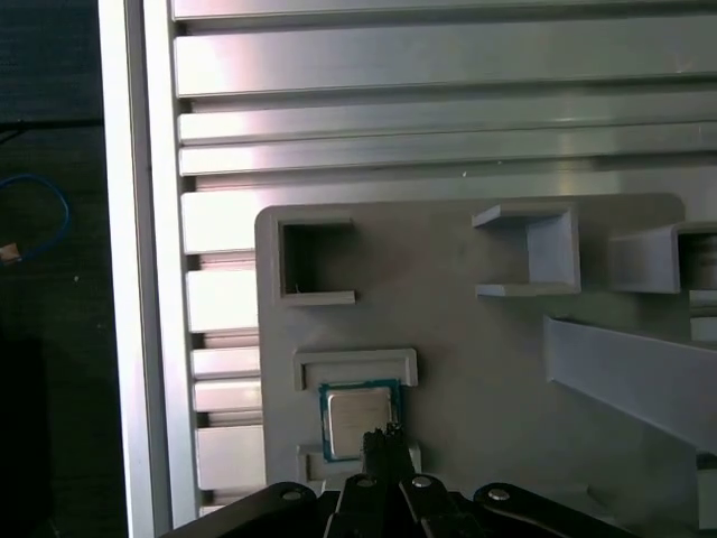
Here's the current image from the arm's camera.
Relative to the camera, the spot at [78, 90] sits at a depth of 42 inches.
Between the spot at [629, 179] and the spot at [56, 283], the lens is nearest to the spot at [629, 179].
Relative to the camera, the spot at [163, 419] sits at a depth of 9 inches.
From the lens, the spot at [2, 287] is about 42 inches away.
